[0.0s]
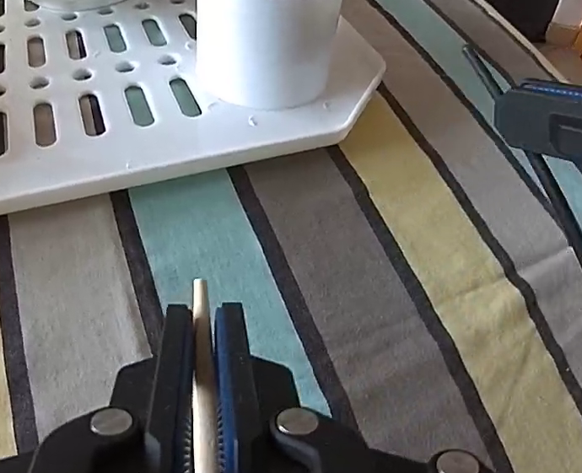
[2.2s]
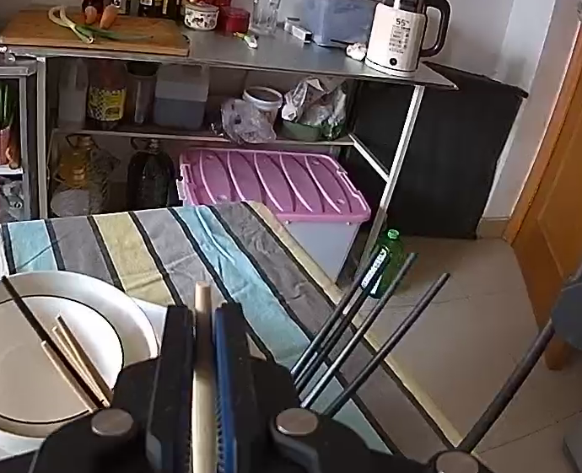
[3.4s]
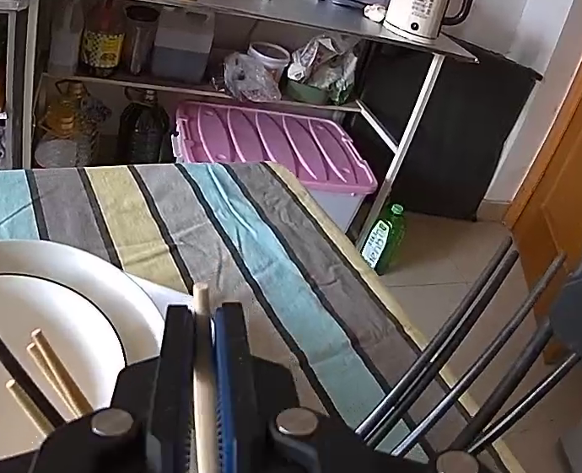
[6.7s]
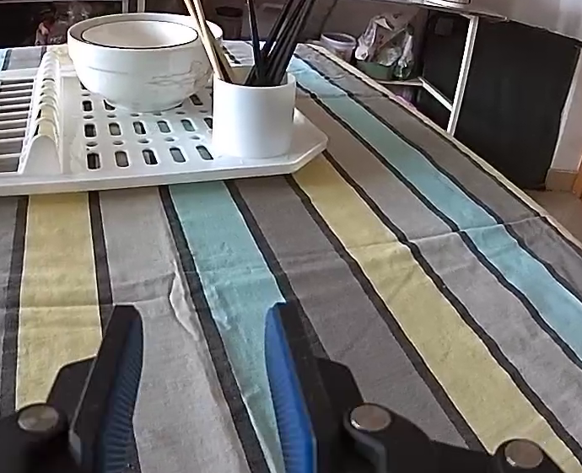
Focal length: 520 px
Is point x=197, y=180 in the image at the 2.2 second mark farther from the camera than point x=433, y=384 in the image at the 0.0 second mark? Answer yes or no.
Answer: yes
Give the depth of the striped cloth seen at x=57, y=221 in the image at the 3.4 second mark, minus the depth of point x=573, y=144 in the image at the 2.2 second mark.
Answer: -138.1 cm
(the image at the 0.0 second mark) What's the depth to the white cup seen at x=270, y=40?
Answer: approx. 20.6 cm
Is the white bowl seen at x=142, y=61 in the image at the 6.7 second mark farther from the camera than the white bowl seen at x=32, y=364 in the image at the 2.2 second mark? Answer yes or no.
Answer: yes
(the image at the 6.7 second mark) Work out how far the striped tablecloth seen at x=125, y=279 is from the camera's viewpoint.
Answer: approx. 28.5 cm
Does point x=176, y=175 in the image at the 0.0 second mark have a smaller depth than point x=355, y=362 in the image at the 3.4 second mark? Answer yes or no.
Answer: yes
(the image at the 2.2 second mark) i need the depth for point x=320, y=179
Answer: approx. 160.1 cm
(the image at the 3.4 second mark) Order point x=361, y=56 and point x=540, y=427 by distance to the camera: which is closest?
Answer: point x=540, y=427
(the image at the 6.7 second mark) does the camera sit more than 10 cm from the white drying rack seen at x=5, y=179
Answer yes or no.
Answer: yes
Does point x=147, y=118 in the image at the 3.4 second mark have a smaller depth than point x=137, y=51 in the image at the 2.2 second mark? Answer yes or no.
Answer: no
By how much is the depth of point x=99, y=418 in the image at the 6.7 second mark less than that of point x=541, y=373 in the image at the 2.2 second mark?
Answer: 147.6 cm
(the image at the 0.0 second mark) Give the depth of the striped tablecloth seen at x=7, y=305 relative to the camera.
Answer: approx. 16.6 cm
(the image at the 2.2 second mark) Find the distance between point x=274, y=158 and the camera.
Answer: approx. 165.5 cm
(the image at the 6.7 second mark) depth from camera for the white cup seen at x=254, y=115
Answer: approx. 39.1 cm
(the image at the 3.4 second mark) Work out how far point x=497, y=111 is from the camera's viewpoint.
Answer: approx. 179.9 cm
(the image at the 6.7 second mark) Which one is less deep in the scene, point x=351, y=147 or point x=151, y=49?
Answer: point x=151, y=49
